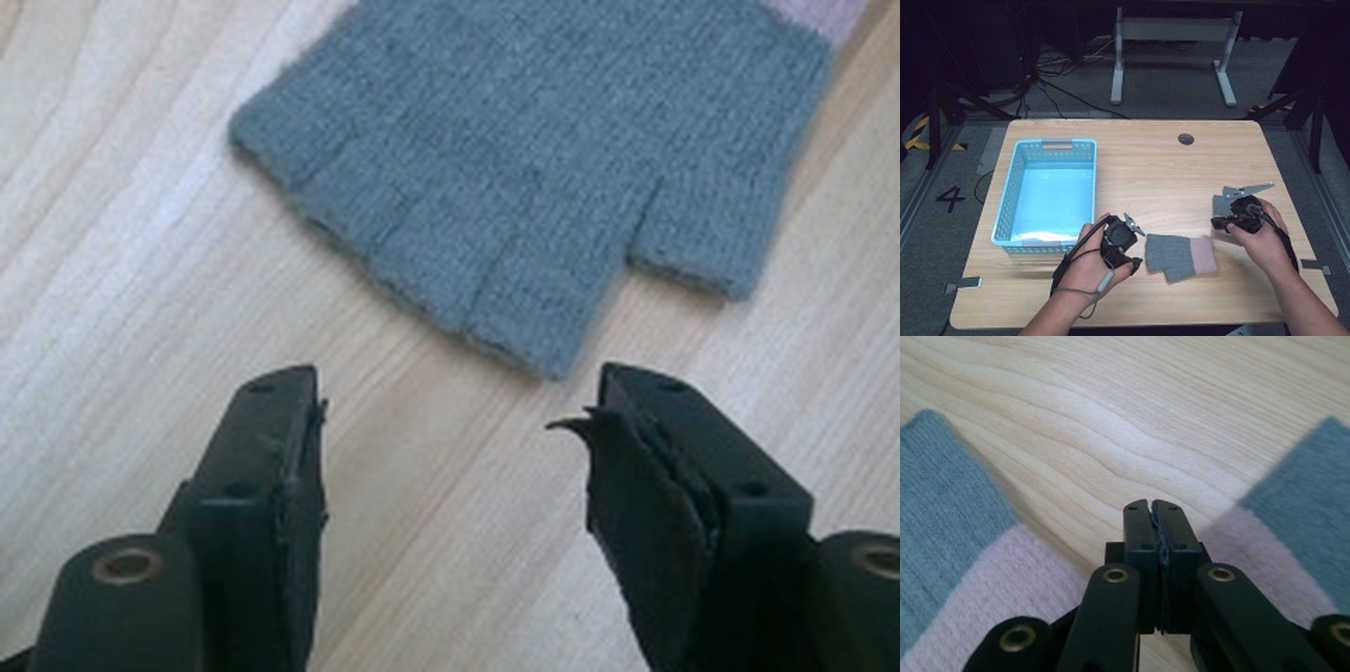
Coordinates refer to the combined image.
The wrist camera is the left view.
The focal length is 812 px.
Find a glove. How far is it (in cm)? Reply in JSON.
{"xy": [547, 158], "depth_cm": 17.9}
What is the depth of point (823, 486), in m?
0.18
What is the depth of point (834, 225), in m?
0.19
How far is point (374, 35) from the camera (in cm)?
18.2
